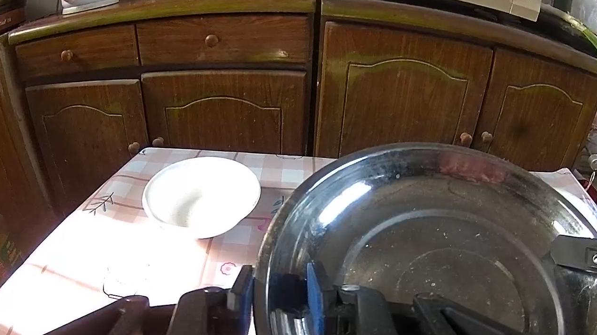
Which way, right or left, is the correct direction to pan the camera to centre the white bowl seen at (197, 197)?
[A] right [B] left
B
If you push the steel bowl seen at (405, 220) toward the centre of the photo, on which side of it are you, right or left?
[A] right [B] left
A
Should someone behind the camera, looking the same way, grab the steel bowl seen at (405, 220) with their right or left hand if they want to reach across their body?
[A] left [B] right
A
Which direction, right or left, would you tug the white bowl seen at (197, 197) to get it nearer the middle of the image?
[A] right [B] left
A
